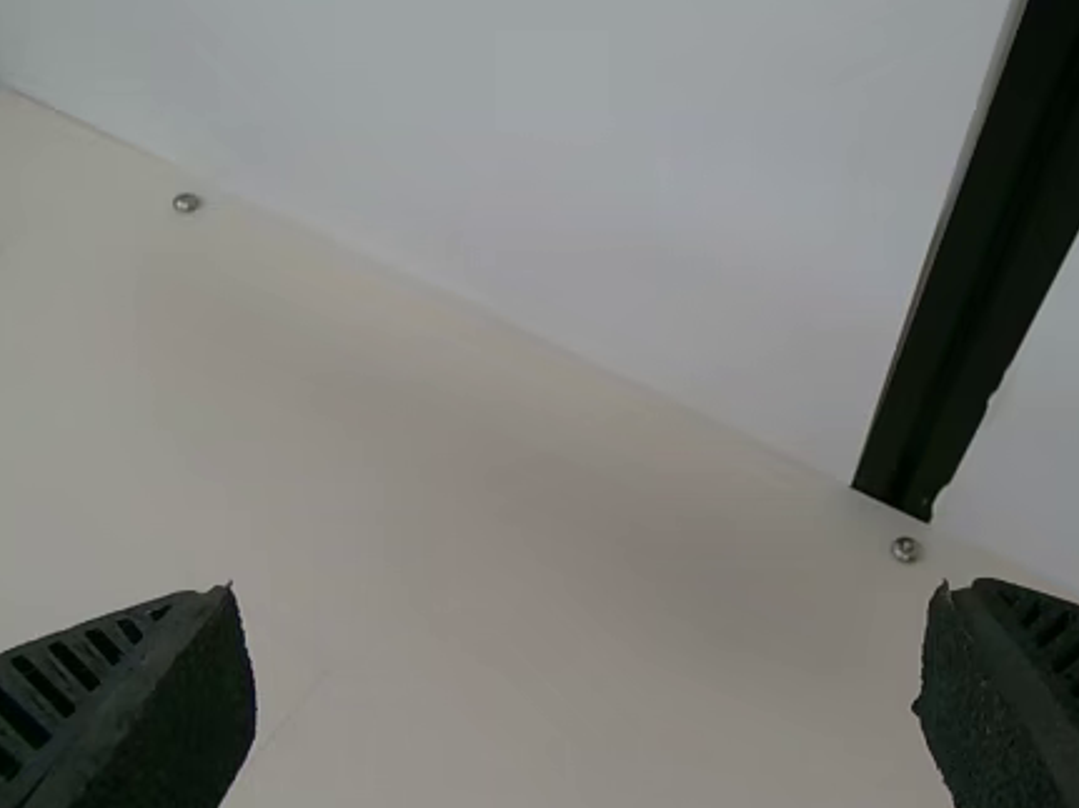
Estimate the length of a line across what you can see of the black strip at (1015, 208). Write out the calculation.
Actual span ~ 3.9 cm
Opposite edges: (962, 182), (1072, 236)
Span in pixels = sqrt((1072 - 962)**2 + (236 - 182)**2) = 123 px
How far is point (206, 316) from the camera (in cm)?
51.1
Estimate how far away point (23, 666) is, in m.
0.093
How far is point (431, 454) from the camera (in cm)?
47.1
